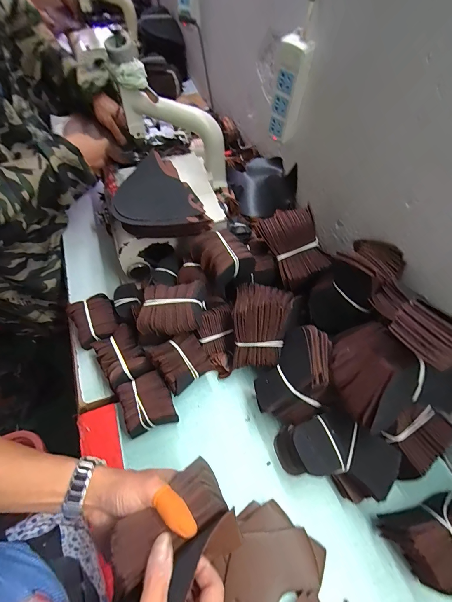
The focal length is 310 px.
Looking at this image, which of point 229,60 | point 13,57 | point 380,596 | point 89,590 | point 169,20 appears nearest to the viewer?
point 89,590

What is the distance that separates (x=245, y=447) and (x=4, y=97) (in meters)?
0.743

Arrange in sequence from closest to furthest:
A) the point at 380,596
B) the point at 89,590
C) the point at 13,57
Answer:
the point at 89,590, the point at 380,596, the point at 13,57

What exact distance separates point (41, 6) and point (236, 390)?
157.6 centimetres

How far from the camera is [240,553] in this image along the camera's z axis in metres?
0.414

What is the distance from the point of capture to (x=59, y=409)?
1410 millimetres

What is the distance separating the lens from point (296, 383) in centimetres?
44.0

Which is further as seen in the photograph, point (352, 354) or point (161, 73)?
point (161, 73)

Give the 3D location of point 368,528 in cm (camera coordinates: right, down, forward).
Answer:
(20.4, 32.4, 43.9)

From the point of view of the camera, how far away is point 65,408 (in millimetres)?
1421

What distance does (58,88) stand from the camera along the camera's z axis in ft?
2.377

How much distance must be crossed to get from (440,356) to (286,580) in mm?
351

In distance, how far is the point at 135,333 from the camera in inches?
22.30

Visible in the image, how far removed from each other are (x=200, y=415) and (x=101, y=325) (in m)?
0.251

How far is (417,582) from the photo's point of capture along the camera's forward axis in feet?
1.343

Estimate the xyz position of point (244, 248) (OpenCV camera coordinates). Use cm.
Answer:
(3.2, -9.0, 53.1)

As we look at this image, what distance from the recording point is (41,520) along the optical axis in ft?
1.297

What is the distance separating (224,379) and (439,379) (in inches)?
12.72

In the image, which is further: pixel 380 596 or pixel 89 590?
pixel 380 596

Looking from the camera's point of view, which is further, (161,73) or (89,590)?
(161,73)

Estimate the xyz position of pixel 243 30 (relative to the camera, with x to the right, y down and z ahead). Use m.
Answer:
(0.050, -0.797, 0.905)

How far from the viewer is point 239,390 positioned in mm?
547

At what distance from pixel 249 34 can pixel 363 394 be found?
3.463 ft
